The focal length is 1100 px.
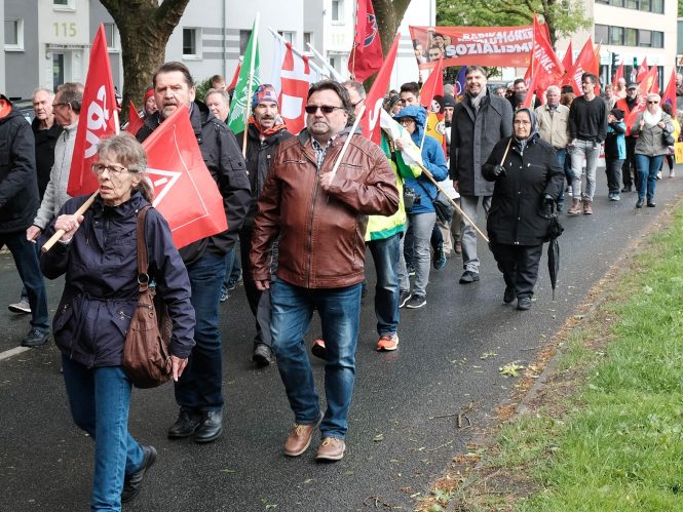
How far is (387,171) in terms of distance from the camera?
5.85m

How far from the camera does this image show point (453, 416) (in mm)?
6575

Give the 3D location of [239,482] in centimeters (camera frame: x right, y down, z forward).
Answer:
(-51, 113, 549)

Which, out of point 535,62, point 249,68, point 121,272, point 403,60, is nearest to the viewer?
point 121,272

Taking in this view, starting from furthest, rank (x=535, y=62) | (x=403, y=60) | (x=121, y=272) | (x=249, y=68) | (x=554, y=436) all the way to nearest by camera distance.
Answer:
(x=403, y=60) > (x=535, y=62) > (x=249, y=68) > (x=554, y=436) > (x=121, y=272)

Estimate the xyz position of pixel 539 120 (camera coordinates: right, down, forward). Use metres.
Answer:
(3.01, -2.06, 16.65)

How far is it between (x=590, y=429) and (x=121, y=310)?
2.60 meters

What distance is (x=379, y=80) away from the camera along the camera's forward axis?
7.21m

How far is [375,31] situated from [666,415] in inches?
333

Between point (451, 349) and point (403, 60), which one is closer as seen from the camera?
point (451, 349)

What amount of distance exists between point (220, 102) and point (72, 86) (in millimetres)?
1585

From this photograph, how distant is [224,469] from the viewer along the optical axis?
570 centimetres

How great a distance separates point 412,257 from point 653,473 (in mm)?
5087

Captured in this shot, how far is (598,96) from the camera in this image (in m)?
16.9

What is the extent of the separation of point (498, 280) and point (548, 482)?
6.25m

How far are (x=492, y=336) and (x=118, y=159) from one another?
4647 mm

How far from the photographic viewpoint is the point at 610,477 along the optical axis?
16.8 ft

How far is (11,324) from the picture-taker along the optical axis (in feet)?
31.0

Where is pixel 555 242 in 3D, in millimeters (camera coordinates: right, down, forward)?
(1922, -120, 9877)

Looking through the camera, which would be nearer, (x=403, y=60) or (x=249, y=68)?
(x=249, y=68)

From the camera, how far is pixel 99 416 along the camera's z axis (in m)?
4.76

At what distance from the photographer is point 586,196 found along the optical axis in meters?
16.6

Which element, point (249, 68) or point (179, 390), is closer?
point (179, 390)
